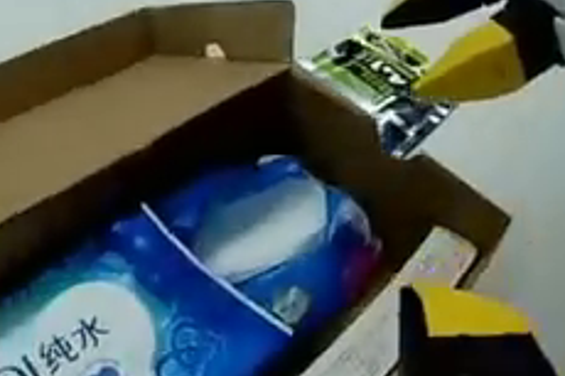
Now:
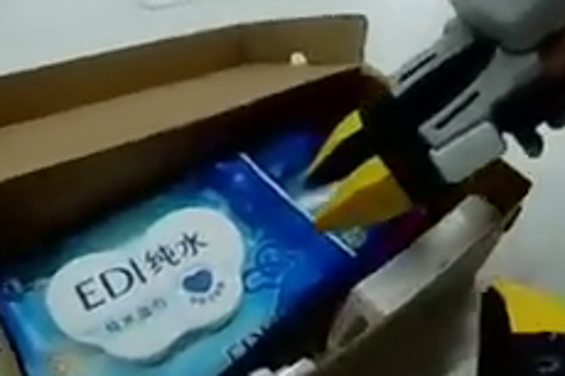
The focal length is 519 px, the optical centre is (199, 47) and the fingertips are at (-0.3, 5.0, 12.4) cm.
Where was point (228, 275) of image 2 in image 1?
[137, 371]
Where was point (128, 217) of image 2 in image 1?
[15, 300]
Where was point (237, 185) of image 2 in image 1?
[139, 250]
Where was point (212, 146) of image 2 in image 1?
[106, 202]
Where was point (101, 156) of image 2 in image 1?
out of view
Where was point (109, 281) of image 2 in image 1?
out of view
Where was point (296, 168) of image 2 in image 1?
[212, 216]
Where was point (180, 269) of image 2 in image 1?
[80, 366]
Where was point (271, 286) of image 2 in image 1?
out of view
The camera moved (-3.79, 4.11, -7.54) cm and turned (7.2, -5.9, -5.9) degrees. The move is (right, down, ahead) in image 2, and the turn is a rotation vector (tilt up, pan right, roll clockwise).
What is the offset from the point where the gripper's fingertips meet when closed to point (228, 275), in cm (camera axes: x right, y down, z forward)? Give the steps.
In image 1: (137, 371)
Lens distortion: too large to triangulate
Depth ~ 24.8 cm
Right of the camera ~ 1.5 cm
Down from the camera ~ 11.7 cm
From the fingertips = (right, down, depth) - fingertips = (1.5, 11.7, 24.8) - (-0.3, 5.0, 12.4) = (1.8, 6.7, 12.4) cm
Would closing now pinch that exact spot? no
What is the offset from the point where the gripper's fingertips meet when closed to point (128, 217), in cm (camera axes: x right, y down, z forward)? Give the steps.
In image 1: (15, 300)
Lens distortion: too large to triangulate
Depth ~ 27.9 cm
Right of the camera ~ -3.9 cm
Down from the camera ~ 9.5 cm
From the fingertips = (right, down, depth) - fingertips = (-3.9, 9.5, 27.9) - (-0.3, 5.0, 12.4) = (-3.6, 4.5, 15.5) cm
Would closing now pinch that exact spot? no
